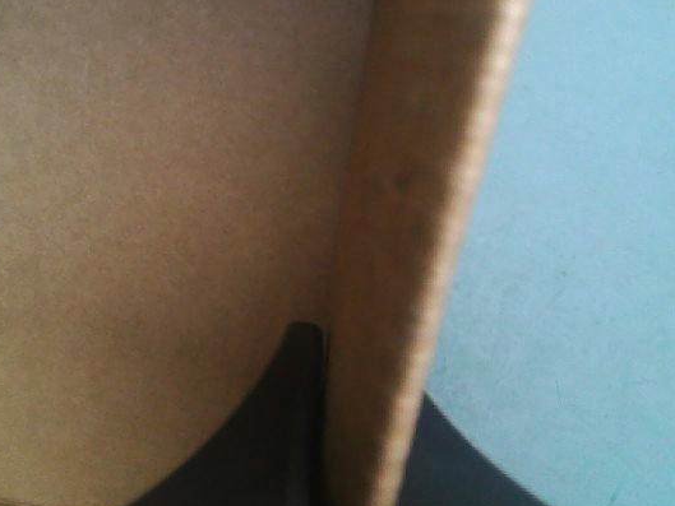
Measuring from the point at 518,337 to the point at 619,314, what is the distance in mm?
49

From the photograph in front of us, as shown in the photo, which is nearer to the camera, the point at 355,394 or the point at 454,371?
the point at 355,394

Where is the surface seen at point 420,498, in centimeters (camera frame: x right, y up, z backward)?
(0.9, -2.6, -6.9)

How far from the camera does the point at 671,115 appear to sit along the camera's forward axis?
31.1cm

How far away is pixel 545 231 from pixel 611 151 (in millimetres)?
52

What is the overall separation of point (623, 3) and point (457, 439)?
0.998 ft

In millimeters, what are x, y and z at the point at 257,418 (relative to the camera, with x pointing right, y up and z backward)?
(-11, -22, -87)

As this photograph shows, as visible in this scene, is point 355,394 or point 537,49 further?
point 537,49

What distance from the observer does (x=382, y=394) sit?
0.222ft

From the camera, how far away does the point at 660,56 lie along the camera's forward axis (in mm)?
313

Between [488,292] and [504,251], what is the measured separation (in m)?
0.021

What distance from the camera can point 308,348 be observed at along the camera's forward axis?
0.353 feet

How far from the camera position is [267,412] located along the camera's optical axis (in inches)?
3.47

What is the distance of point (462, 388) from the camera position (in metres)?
0.304

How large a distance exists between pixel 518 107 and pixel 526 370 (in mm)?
128

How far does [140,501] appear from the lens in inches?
2.64

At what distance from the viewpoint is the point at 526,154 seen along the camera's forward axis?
0.310 m

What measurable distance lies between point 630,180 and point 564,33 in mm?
80

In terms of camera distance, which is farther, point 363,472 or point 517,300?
point 517,300

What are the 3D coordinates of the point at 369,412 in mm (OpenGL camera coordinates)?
(4, -18, -72)

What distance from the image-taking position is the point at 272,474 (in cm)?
7.3
